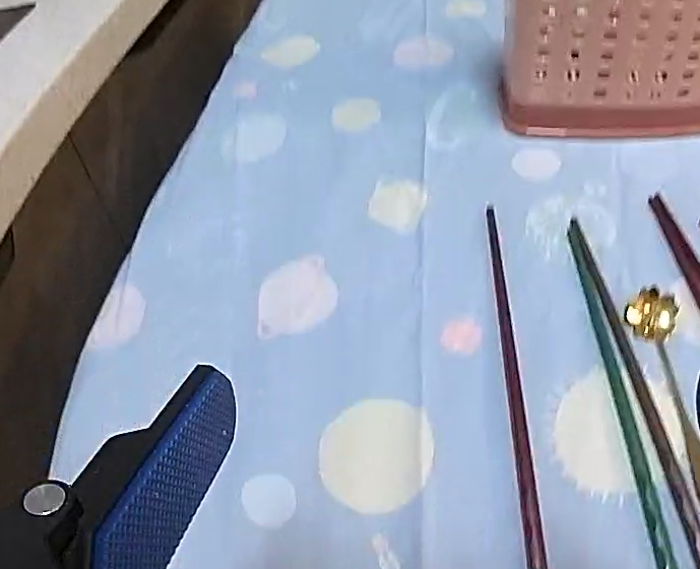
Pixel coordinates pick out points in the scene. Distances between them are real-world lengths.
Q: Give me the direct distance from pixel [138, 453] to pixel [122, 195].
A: 19 inches
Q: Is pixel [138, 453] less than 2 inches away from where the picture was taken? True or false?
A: False
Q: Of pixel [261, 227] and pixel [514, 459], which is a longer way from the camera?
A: Pixel [261, 227]
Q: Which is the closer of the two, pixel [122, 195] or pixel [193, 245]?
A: Pixel [193, 245]
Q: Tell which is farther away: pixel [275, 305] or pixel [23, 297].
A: Pixel [23, 297]
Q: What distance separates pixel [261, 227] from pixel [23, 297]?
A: 8 inches
